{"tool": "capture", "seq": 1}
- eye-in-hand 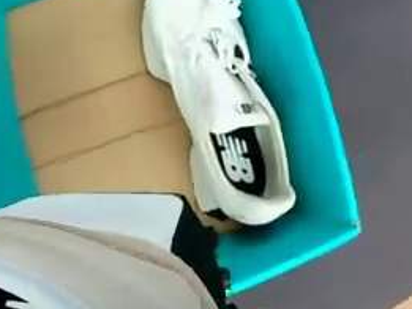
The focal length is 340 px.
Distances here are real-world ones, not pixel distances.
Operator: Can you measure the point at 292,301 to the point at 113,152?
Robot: Roughly 30.5cm.
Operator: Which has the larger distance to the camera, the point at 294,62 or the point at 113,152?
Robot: The point at 113,152 is the farther one.
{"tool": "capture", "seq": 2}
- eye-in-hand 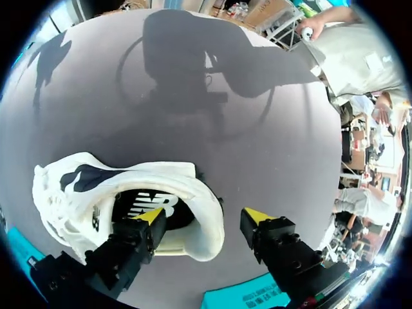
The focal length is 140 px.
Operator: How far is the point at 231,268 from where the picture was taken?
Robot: Somewhere near 22.1cm.
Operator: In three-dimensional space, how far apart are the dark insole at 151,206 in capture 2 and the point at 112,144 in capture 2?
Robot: Best guess: 10.0cm.
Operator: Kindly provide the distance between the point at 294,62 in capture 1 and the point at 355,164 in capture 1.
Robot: I get 20.9cm.
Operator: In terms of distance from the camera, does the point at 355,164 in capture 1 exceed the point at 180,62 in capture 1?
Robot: yes
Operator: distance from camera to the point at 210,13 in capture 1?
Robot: The depth is 30.4cm.
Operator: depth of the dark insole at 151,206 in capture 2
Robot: The camera is 13.9cm from the dark insole at 151,206 in capture 2.
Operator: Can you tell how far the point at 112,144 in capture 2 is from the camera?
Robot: That's 15.5cm.
